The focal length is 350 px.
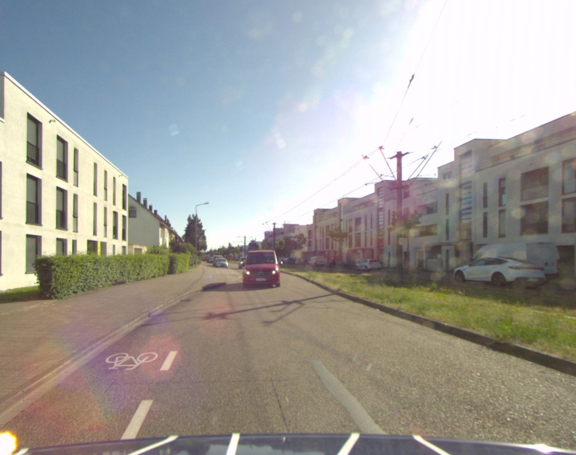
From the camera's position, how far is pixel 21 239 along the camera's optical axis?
14291 mm

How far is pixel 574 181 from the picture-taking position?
1140 inches

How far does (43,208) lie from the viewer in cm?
1625

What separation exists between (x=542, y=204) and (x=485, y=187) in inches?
208

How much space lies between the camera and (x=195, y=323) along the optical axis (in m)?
8.65

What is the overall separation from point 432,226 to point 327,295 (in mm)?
40972

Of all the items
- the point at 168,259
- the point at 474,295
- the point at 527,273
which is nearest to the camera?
the point at 474,295

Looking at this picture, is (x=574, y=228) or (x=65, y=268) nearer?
(x=65, y=268)

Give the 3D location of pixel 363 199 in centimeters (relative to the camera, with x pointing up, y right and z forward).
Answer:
(481, 1262, 6704)

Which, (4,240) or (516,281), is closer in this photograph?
(4,240)

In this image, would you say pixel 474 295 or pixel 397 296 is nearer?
pixel 397 296

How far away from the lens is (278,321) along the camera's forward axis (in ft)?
28.3

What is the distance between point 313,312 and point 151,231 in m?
43.4

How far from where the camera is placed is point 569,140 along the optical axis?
29.4 m

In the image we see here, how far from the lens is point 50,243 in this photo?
16868 millimetres

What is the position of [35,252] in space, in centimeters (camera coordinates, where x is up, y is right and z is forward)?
(-120, -1252, 1564)

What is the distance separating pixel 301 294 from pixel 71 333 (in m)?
9.02

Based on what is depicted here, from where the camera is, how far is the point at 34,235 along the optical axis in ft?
50.3

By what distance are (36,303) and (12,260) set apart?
16.5 ft

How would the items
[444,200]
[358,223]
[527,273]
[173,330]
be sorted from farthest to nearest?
1. [358,223]
2. [444,200]
3. [527,273]
4. [173,330]

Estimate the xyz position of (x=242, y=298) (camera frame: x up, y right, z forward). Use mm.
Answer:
(-2874, -1973, 13921)

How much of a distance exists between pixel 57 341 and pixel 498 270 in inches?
798

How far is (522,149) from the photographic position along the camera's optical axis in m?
36.5
